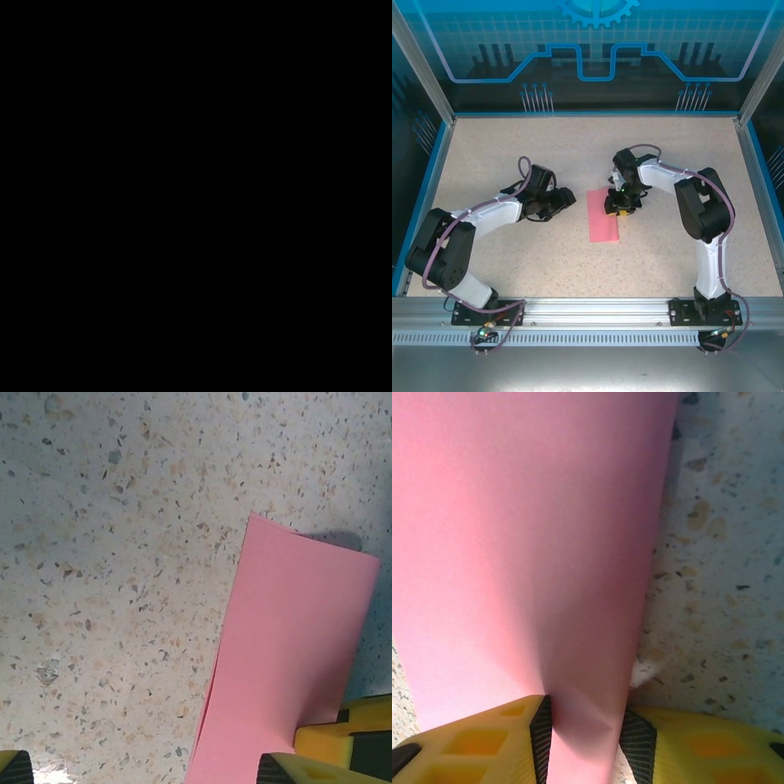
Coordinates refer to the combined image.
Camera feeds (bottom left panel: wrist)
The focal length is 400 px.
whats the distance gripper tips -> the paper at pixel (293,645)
Approximately 13.2 centimeters.
